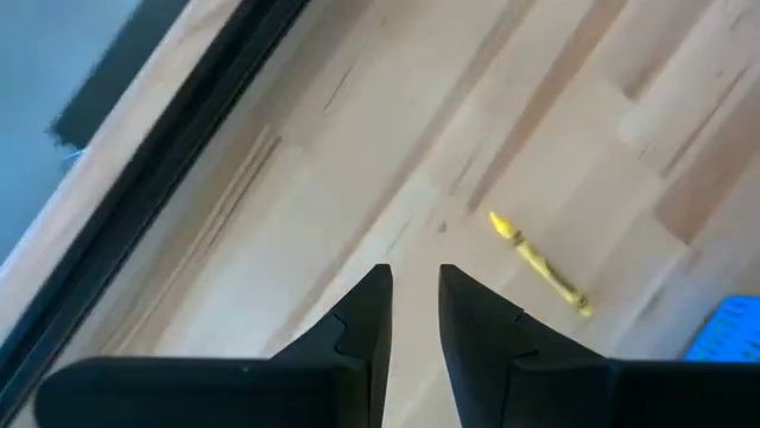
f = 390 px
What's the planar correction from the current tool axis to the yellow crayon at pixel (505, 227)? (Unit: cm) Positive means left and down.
(-6.1, 2.6)
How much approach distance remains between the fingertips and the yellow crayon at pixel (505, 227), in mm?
111
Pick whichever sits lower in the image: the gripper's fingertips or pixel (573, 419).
Pixel (573, 419).
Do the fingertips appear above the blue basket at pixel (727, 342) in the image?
Yes.
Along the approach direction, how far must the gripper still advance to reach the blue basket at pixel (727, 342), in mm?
98
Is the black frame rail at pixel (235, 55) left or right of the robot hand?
left
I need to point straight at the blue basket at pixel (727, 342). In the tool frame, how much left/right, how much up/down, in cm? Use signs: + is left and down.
(-20.2, 9.7)
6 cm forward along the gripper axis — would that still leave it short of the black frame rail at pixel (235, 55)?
Yes.
